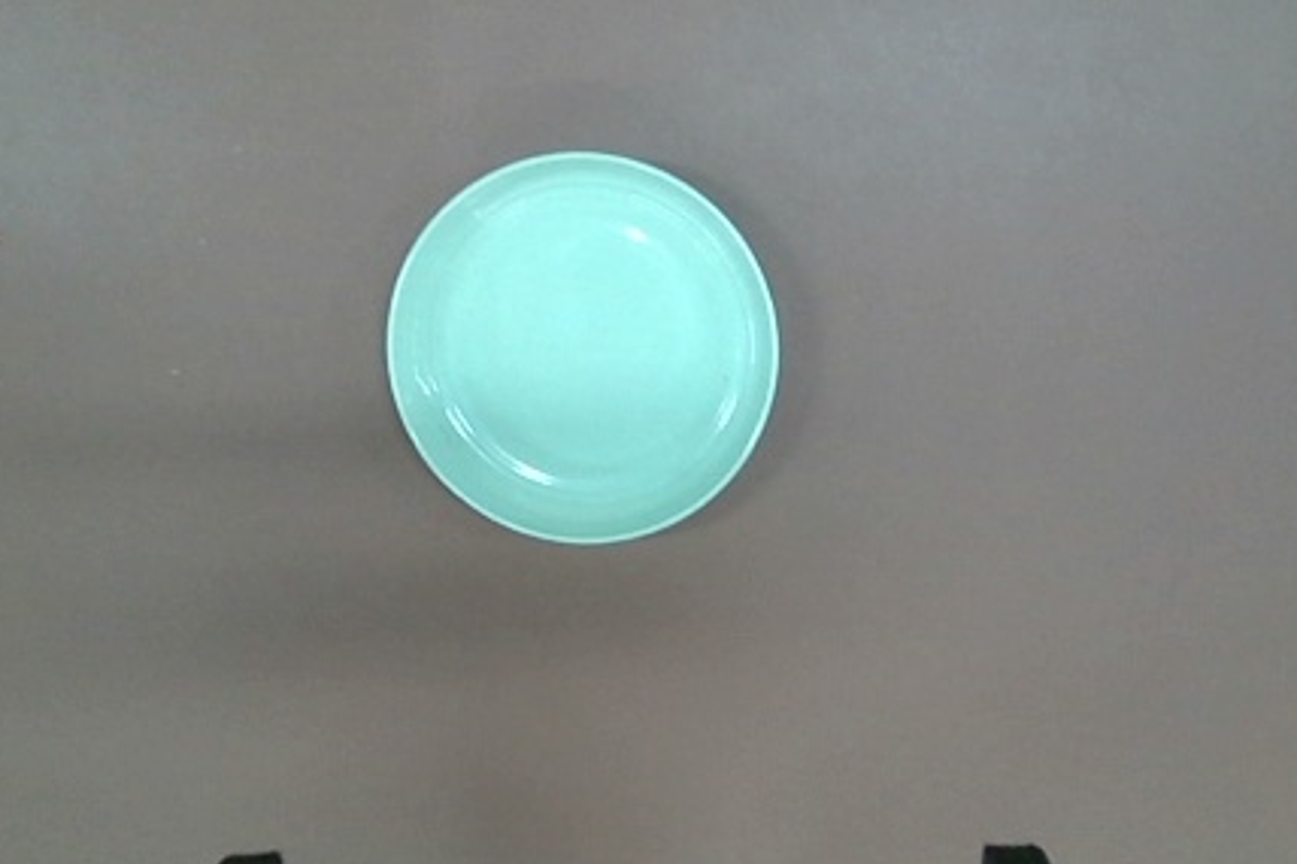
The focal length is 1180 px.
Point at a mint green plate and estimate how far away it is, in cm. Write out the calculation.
Position in the image: (580, 338)
Endpoints: (443, 208), (721, 487)
Span in the image = √((721 − 443)² + (487 − 208)²) = 394 px
Physical span ≈ 19.8 cm
Distance from the camera = focal length × physical span ÷ span in the image = 1180 × 19.8 ÷ 394 = 59.3 cm
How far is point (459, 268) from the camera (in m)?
0.604
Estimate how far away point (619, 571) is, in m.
0.640
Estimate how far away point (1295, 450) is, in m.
0.616
